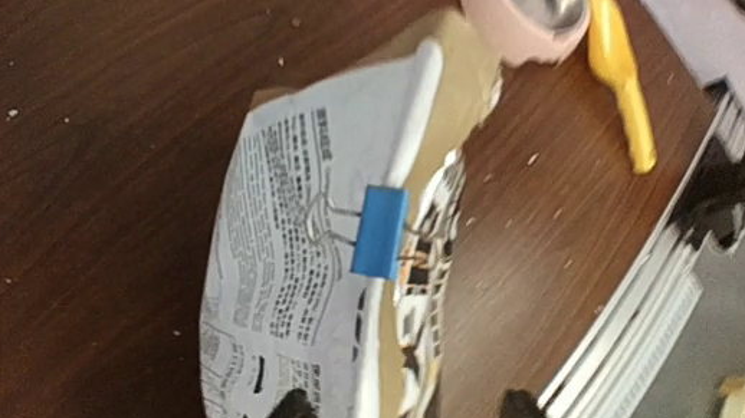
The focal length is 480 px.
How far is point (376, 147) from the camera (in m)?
0.149
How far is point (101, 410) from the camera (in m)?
0.303
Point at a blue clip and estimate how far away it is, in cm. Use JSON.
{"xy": [377, 253], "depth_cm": 13.1}
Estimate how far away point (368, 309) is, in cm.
12.7
